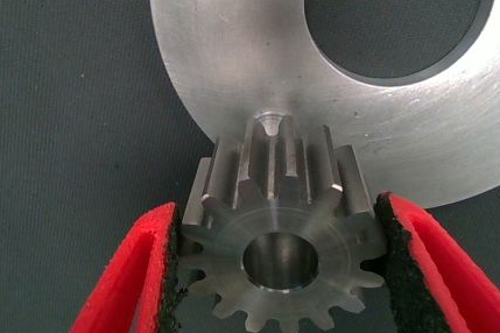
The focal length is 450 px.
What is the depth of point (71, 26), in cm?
13.8
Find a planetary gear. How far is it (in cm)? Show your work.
Pixel: (281, 242)
Edges: (277, 322), (292, 120)
Size in the image = sqrt((292 - 277)^2 + (322 - 120)^2) = 203 px
Physical size: about 4.4 cm
Distance = focal length * physical size / size in the image = 450 * 4.4 / 203 = 9.8 cm
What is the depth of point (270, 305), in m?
0.096
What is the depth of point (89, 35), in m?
0.139
